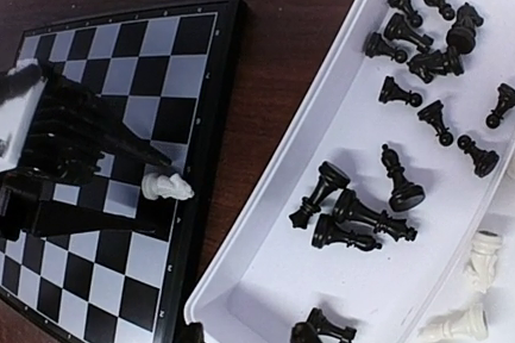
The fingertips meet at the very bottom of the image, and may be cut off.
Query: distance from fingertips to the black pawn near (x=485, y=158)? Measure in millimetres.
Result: 155 mm.
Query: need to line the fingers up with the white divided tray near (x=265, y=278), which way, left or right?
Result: Right.
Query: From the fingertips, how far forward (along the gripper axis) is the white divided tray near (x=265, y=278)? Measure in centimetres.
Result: 11.0 cm.
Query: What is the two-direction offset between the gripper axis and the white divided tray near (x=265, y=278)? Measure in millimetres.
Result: Right: 12 mm and down: 87 mm.
